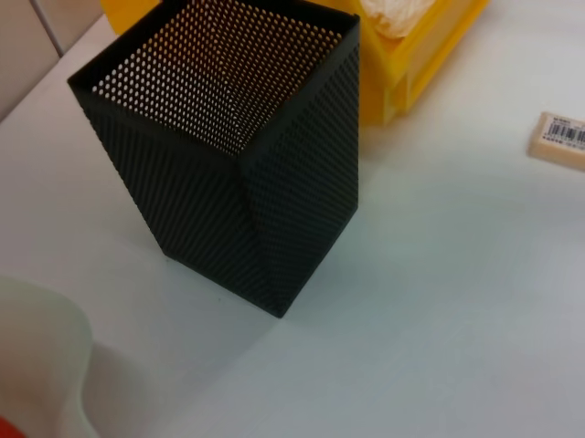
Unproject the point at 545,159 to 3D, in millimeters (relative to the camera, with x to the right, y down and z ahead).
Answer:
(135, -33, 293)

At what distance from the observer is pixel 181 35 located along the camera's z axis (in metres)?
0.240

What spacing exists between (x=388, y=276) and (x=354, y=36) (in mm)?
108

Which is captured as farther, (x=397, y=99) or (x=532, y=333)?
(x=397, y=99)

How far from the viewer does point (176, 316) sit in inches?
10.23

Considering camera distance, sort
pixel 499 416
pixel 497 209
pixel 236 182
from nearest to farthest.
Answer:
pixel 236 182 → pixel 499 416 → pixel 497 209

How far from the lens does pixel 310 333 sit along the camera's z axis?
0.811 feet

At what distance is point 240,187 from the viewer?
0.186m

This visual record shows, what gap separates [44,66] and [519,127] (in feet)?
0.903

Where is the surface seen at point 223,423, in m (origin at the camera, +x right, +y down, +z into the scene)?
(-0.026, 0.084, 0.231)

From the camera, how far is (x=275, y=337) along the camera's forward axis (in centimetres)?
24.8

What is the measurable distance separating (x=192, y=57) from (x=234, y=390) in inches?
5.79

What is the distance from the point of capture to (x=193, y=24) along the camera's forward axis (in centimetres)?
24.3

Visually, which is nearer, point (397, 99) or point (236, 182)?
point (236, 182)

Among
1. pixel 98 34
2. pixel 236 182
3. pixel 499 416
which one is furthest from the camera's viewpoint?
pixel 98 34

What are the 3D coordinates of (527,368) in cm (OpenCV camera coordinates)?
(9.9, 6.1, 23.1)

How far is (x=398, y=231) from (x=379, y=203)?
18 millimetres

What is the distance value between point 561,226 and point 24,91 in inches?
11.91

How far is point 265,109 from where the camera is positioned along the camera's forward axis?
0.902ft

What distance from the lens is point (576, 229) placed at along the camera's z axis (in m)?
0.265

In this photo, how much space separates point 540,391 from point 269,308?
117 mm

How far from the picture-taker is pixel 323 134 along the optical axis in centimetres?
22.0
